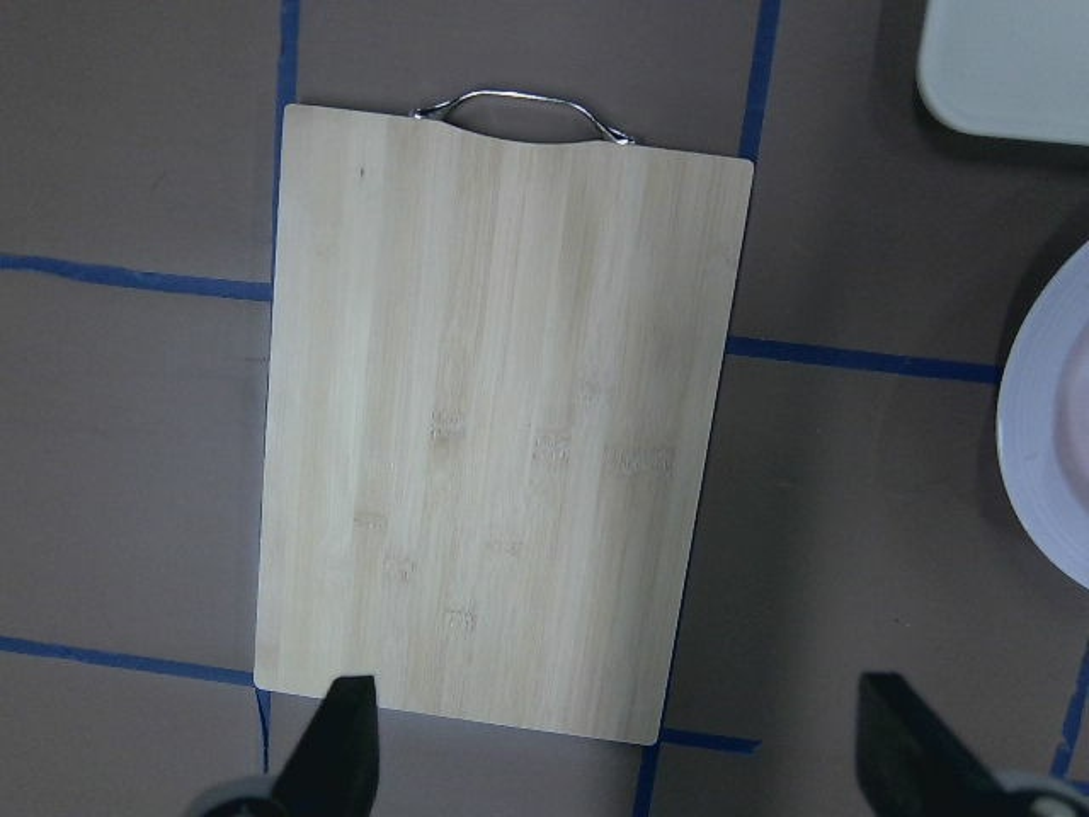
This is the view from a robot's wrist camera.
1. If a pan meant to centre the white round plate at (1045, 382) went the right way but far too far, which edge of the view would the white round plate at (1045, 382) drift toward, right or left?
left
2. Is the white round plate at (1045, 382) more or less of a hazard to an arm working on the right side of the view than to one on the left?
more
